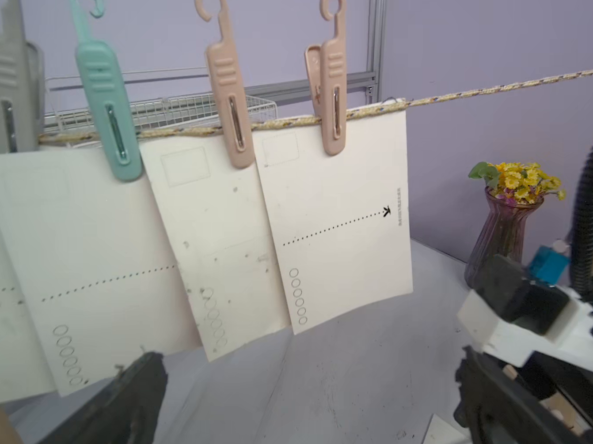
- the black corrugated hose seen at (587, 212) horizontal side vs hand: right
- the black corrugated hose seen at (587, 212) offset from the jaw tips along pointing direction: 3 inches
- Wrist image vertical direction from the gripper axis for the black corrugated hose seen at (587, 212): up
